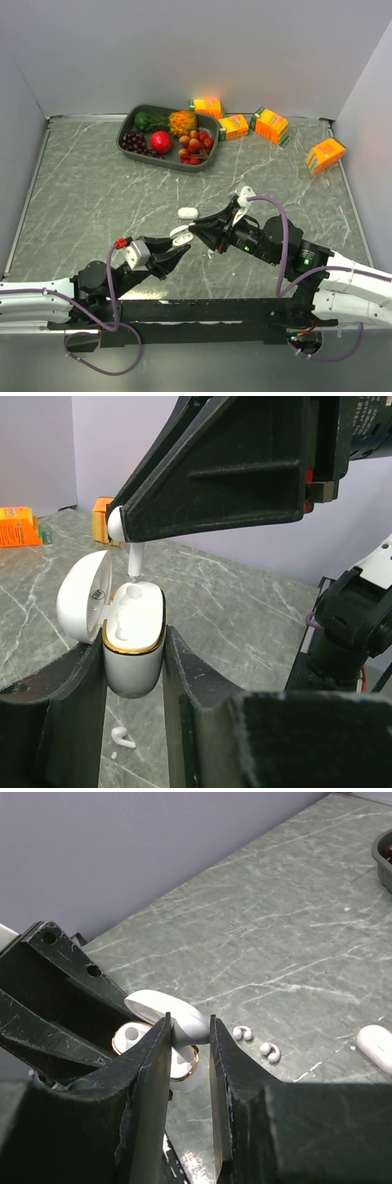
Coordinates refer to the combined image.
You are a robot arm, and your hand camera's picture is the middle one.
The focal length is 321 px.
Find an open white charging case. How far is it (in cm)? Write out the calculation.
Position in the image: (132, 641)
Edges: (75, 563), (160, 669)
Span in the image = √((160 - 75)² + (669 - 563)²) = 136 px
Physical span ≈ 5.1 cm
Depth = focal length × physical span / span in the image = 321 × 5.1 / 136 = 12.0 cm
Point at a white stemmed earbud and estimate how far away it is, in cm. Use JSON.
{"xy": [115, 525], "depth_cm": 13.2}
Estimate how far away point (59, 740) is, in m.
0.064
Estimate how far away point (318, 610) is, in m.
0.404
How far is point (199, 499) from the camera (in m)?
0.133
